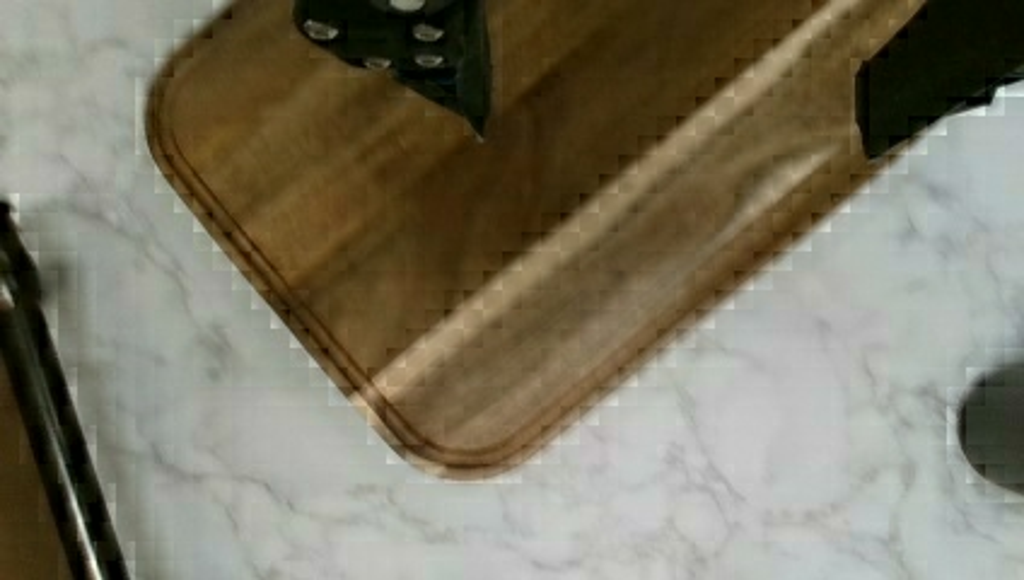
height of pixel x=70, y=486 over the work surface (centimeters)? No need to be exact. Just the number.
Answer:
8
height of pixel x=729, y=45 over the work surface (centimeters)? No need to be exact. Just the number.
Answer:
2
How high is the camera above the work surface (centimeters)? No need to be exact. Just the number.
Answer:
42
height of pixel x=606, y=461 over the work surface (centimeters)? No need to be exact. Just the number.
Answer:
0
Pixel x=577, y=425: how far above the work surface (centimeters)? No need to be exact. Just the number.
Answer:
0
